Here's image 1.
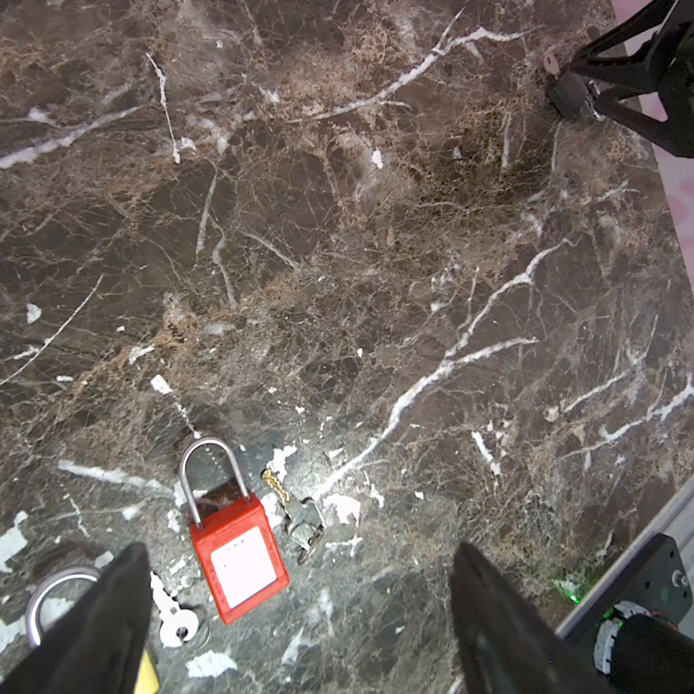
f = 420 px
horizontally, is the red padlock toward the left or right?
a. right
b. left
b. left
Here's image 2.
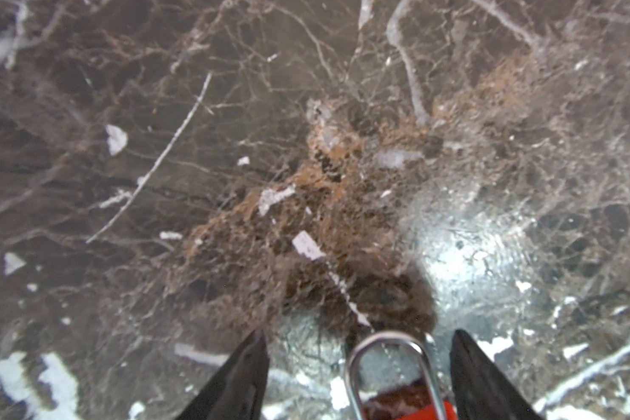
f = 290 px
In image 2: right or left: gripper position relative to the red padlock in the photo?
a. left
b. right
a. left
